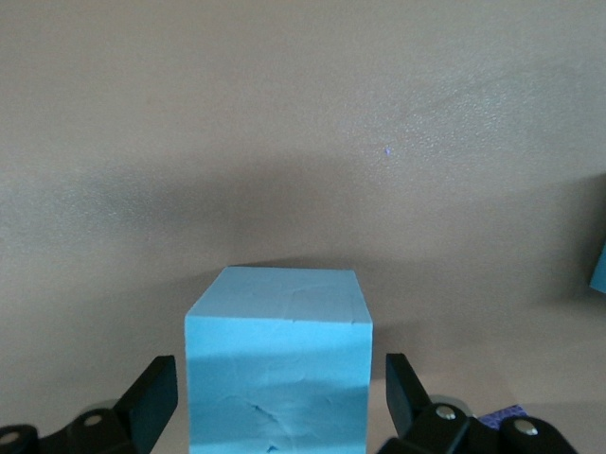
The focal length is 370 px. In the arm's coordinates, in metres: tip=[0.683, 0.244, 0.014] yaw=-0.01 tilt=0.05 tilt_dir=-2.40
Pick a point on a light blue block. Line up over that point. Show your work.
Light blue block: pixel (278, 338)
Where the gripper would land: (281, 361)
Offset right in the picture ≈ 0.004 m
Offset up in the picture ≈ 0.033 m
Picture right, in the arm's axes = (cos(yaw), sin(yaw)) = (cos(-0.01), sin(-0.01)) = (1.000, -0.010)
Picture up, in the arm's axes = (-sin(yaw), cos(yaw)) = (0.010, 1.000)
Move = offset right · picture right + offset up · picture up = 0.004 · (1.000, -0.010) + 0.033 · (0.010, 1.000) = (0.004, 0.033) m
Goal = tip + move = (0.683, 0.244) + (0.004, 0.033) = (0.687, 0.277) m
Length of the move = √(0.004² + 0.033²) = 0.033 m
Lined up before the move (within 0.02 m)? 0.033 ≥ 0.02, so no
